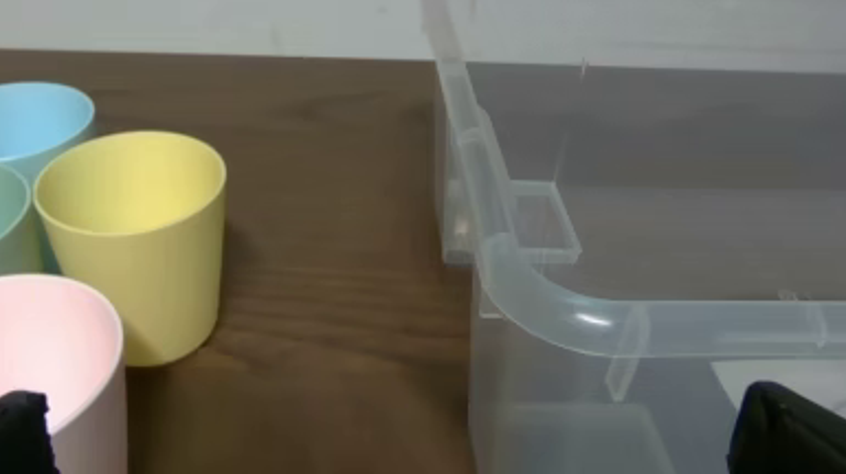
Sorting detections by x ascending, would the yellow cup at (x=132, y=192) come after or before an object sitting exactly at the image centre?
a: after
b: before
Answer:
b
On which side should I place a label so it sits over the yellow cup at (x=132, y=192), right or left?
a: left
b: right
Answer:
a
